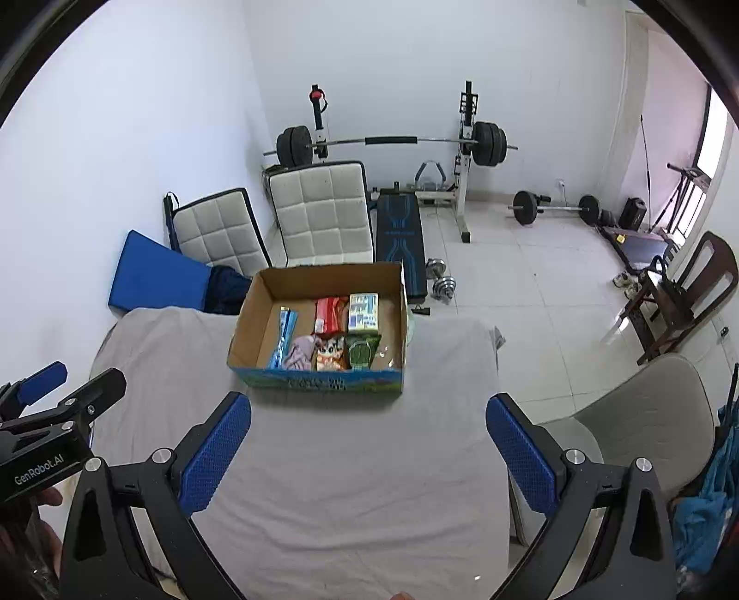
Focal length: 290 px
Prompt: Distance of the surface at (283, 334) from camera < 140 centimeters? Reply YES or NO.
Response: YES

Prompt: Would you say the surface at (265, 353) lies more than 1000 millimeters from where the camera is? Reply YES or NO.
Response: NO

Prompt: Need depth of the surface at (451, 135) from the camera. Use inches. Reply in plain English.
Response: Seen from the camera, the surface at (451, 135) lies at a depth of 68.5 inches.

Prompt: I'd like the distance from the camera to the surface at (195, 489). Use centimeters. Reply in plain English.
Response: The distance between the lens and the surface at (195, 489) is 6.1 centimeters.

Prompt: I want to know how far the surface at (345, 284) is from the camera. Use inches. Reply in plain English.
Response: Along the camera's viewing axis, the surface at (345, 284) is 25.3 inches out.

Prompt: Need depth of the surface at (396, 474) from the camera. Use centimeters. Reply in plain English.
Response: Seen from the camera, the surface at (396, 474) lies at a depth of 43.9 centimeters.

